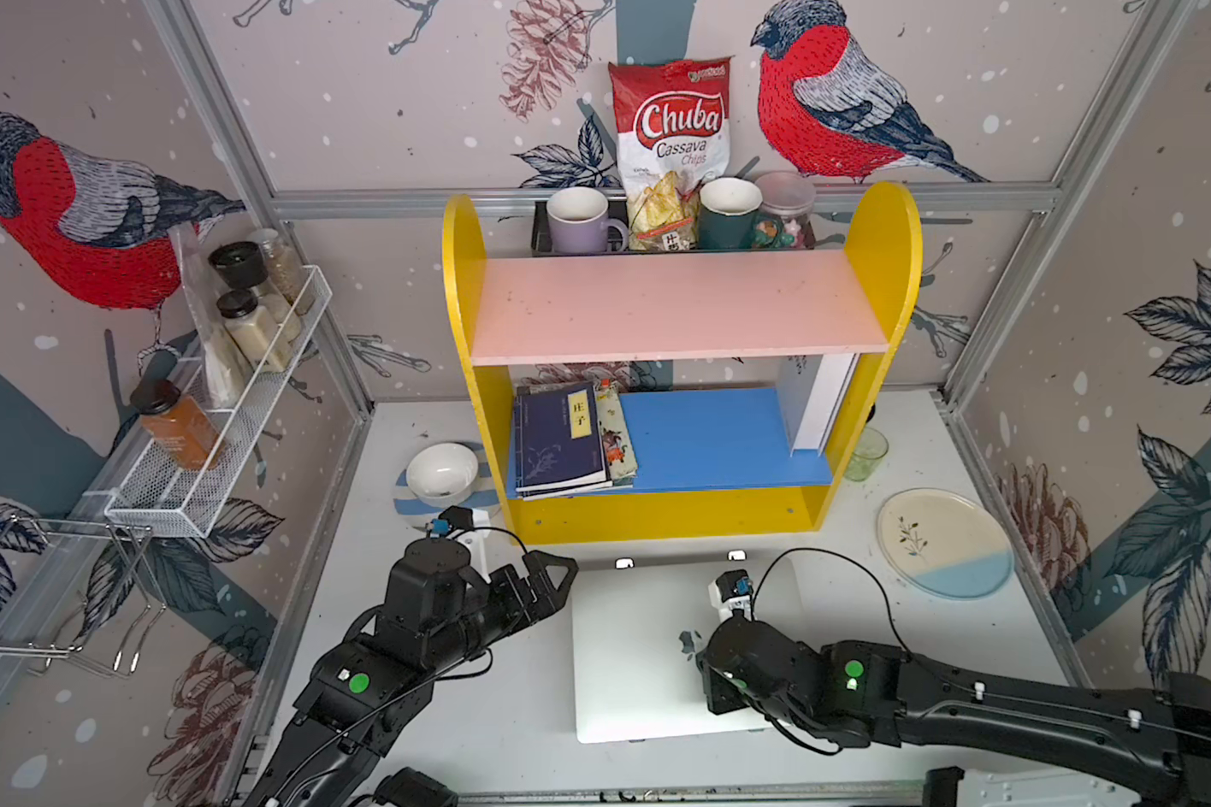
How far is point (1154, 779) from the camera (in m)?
0.423
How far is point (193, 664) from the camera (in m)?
0.811
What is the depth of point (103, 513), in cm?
62.9
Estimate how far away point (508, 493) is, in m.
0.913
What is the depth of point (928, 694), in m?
0.510
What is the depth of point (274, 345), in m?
0.795
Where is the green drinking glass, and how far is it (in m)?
(870, 448), 1.105 m
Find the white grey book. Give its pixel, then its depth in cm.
(828, 395), 86.1 cm
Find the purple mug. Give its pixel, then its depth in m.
(581, 224), 0.826 m
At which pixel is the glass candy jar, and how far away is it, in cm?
(788, 196), 85.8 cm
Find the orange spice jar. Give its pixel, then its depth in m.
(174, 417), 0.660 m
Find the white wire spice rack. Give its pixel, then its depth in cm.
(87, 588), 66.2 cm
